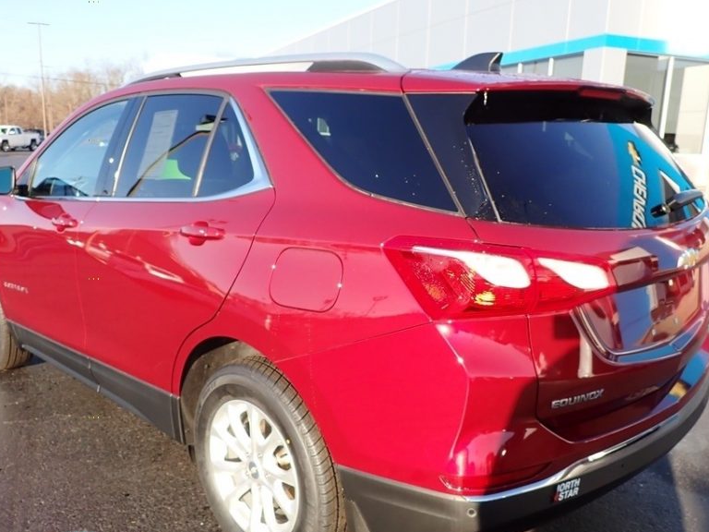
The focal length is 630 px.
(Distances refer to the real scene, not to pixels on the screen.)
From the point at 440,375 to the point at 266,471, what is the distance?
0.92 m

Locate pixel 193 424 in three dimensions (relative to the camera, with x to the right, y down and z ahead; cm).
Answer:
(-69, 68, 266)

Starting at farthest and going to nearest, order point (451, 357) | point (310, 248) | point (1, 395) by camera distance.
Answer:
point (1, 395) > point (310, 248) > point (451, 357)

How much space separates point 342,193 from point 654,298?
3.53 feet

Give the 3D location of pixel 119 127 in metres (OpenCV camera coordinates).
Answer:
(-1.21, -0.71, 3.23)

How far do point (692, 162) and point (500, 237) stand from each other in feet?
66.9

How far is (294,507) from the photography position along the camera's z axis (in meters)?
2.20

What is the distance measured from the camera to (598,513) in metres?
2.77

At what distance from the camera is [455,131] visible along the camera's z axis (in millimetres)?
1952

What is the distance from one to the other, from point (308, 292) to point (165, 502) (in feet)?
4.73

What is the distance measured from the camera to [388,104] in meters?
2.12

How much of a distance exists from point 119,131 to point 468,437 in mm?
2421

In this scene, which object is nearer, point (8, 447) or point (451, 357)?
point (451, 357)

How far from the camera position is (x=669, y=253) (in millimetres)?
2093

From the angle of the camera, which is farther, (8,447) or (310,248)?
(8,447)

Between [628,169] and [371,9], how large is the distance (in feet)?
92.2

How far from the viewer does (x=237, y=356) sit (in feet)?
7.89

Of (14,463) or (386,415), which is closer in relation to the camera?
(386,415)

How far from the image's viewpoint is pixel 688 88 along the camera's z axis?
19.4 metres

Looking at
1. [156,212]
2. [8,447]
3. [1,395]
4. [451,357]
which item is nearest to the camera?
[451,357]

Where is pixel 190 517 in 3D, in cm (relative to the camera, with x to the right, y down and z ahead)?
(-72, 110, 270)

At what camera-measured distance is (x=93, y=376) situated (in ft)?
10.5

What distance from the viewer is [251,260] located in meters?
2.22
